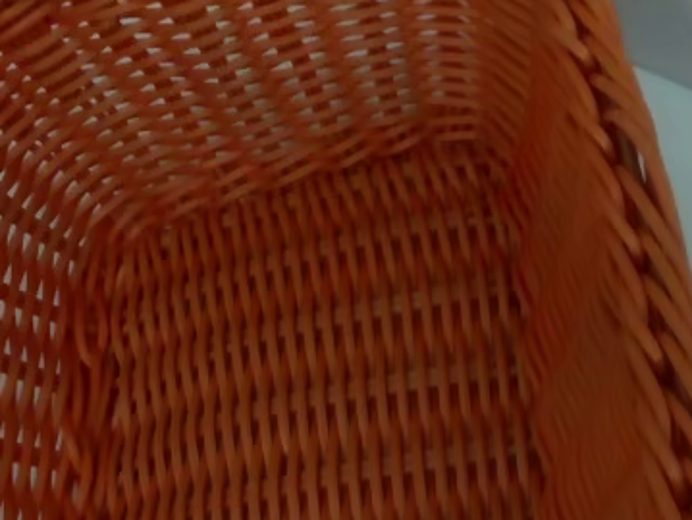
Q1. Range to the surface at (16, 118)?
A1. 34.3 cm

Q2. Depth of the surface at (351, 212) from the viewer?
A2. 34.8 cm

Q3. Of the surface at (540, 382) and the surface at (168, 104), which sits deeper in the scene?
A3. the surface at (168, 104)

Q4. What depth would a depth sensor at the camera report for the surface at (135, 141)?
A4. 35.3 cm

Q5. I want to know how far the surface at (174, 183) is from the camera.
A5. 36.5 cm

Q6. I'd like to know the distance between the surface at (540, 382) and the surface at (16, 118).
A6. 16.6 cm

